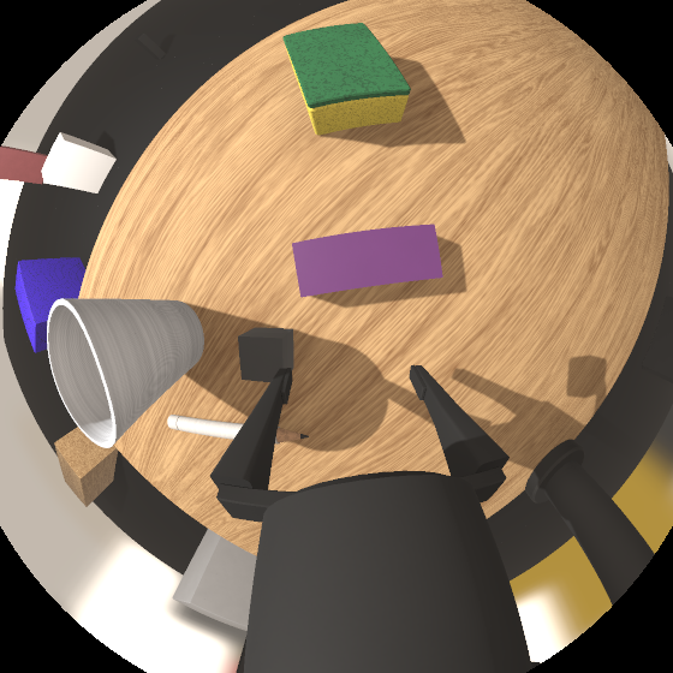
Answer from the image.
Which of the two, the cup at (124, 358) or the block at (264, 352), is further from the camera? block
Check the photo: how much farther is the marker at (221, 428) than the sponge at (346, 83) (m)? 0.084
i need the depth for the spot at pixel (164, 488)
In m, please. 0.218
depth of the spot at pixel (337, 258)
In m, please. 0.127
